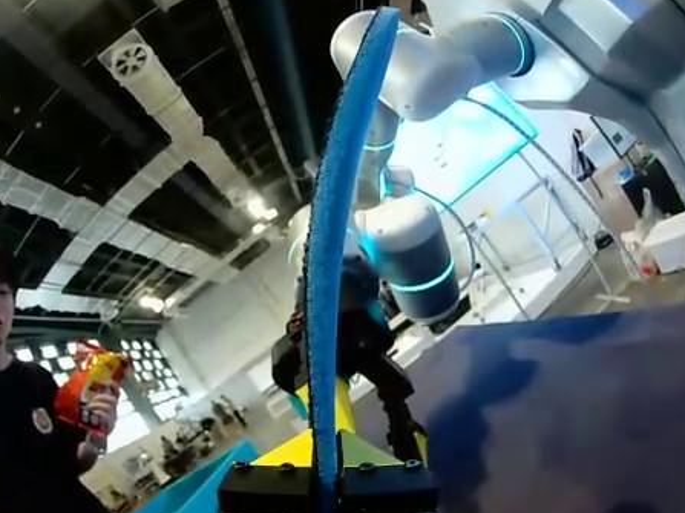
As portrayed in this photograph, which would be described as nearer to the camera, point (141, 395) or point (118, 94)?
point (118, 94)

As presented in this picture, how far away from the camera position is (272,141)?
6.724 m

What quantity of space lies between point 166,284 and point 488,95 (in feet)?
27.999

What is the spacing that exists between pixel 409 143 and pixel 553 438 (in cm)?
197.1

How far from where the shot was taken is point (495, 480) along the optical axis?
23.6 cm

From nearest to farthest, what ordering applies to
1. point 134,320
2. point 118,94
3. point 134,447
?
point 118,94 < point 134,447 < point 134,320

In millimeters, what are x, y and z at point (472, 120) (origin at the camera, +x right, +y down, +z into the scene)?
(820, -892, 1823)

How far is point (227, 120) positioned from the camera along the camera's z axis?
5.530 metres

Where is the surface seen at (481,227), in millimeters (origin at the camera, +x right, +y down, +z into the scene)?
(1748, -411, 3825)

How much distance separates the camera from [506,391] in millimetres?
392

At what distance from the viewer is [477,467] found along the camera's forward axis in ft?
0.905

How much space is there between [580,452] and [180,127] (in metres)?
5.964

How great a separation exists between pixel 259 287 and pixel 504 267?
227.88 inches

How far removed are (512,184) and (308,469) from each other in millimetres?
3511

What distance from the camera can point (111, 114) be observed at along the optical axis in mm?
3714

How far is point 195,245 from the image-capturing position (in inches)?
288.51

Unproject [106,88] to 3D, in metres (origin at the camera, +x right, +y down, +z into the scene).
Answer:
(-3.324, -2.659, 3.331)

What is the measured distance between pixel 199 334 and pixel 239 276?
6.313ft

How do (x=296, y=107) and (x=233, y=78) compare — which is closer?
(x=233, y=78)

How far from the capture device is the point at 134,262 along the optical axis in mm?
6596

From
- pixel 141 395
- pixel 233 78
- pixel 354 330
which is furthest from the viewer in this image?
pixel 141 395

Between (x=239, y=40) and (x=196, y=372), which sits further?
(x=196, y=372)

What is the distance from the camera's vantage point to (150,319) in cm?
790.3
